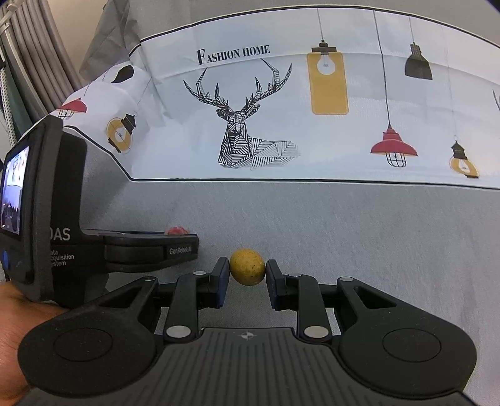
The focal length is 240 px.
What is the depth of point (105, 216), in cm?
31.1
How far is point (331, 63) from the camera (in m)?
0.306
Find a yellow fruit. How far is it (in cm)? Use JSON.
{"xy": [247, 267], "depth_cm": 13.8}
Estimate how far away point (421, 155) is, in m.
0.283
